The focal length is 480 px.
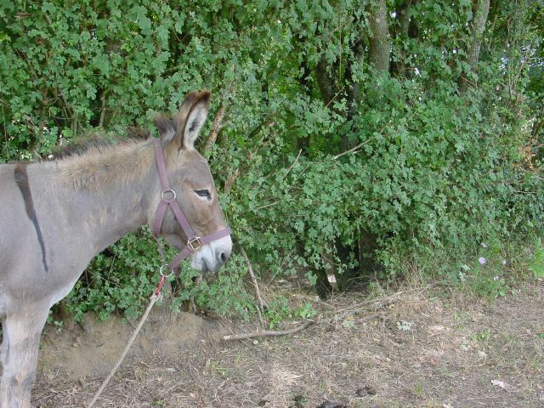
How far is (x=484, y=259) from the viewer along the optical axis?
19.0 feet

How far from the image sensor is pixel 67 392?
362cm

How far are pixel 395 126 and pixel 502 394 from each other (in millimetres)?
2708

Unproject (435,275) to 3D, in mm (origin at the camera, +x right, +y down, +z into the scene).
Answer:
(1904, 836, 5590)

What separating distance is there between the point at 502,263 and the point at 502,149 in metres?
1.44

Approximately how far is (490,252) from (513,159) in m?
1.24

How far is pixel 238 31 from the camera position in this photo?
4117 millimetres

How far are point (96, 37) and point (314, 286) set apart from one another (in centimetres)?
393

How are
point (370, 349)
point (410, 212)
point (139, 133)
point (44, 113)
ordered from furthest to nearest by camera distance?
point (410, 212), point (370, 349), point (44, 113), point (139, 133)

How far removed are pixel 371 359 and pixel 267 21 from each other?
10.1ft

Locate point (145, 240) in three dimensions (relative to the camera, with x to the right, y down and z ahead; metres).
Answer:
(-1.03, 0.29, 3.91)

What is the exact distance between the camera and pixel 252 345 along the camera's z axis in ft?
14.6

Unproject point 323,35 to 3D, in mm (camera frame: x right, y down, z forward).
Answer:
(498, -1633, 4648)

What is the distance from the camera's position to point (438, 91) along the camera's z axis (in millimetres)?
5570

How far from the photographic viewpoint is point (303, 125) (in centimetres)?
460

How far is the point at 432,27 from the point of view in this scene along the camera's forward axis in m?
5.58

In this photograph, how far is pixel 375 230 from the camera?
213 inches

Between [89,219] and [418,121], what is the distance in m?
3.71

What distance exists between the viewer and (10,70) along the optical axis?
11.0 ft

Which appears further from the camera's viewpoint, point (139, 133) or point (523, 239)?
point (523, 239)

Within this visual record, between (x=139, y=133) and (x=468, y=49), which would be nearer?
(x=139, y=133)

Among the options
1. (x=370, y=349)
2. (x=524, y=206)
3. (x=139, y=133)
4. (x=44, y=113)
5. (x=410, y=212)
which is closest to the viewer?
(x=139, y=133)

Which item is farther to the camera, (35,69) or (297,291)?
(297,291)
